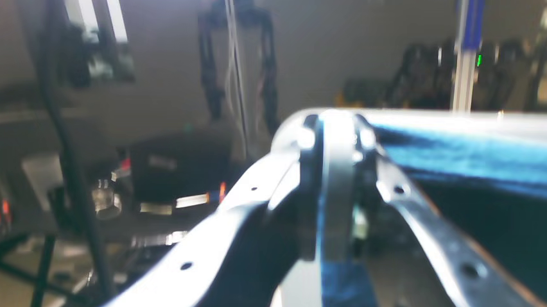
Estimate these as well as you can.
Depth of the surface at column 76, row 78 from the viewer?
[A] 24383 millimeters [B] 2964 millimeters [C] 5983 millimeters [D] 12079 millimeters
B

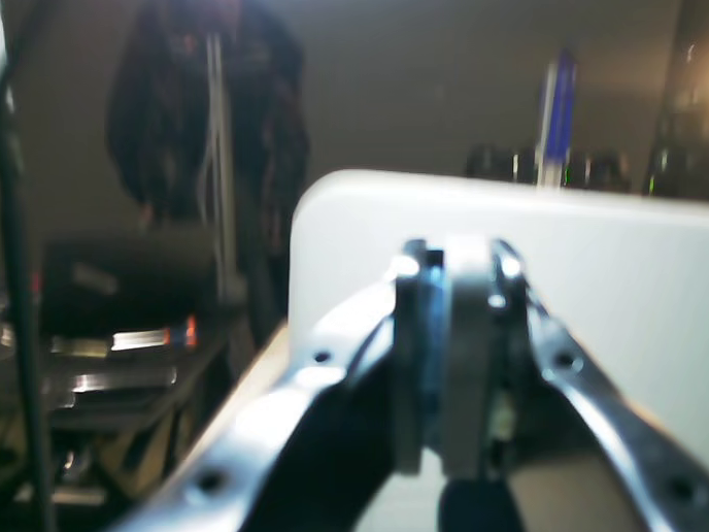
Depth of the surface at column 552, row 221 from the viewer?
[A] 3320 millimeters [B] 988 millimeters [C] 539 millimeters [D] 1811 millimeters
C

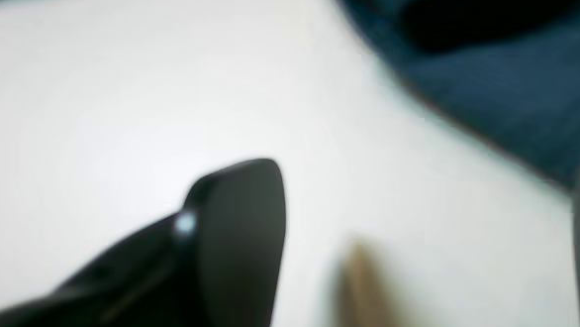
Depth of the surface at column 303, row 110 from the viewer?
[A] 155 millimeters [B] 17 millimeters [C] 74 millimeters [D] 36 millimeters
A

